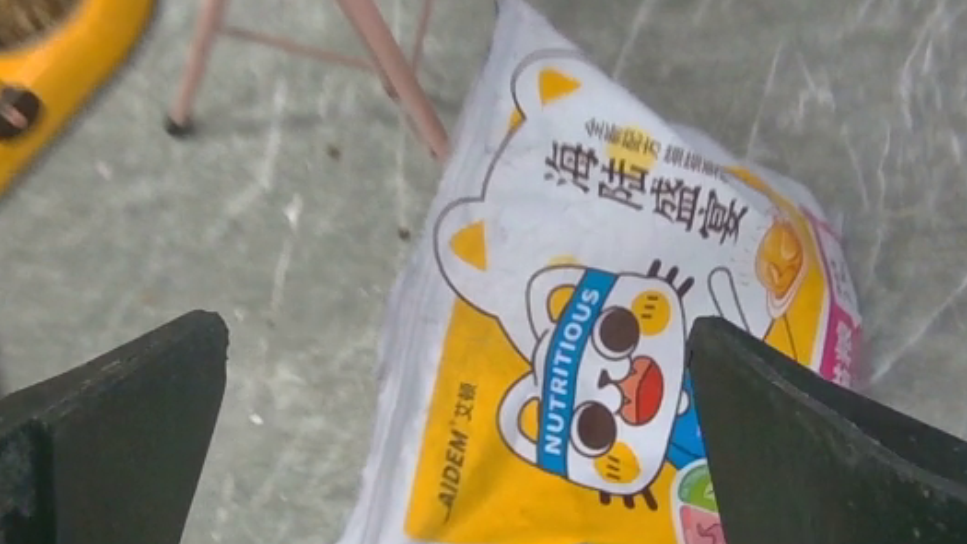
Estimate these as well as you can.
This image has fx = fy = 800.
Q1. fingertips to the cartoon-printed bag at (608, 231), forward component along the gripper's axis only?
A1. About 17.0 centimetres

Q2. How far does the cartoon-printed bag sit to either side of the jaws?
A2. Right: 6.6 centimetres

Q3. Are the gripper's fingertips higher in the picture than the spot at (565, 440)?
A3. Yes

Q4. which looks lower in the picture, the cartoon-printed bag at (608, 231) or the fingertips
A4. The fingertips

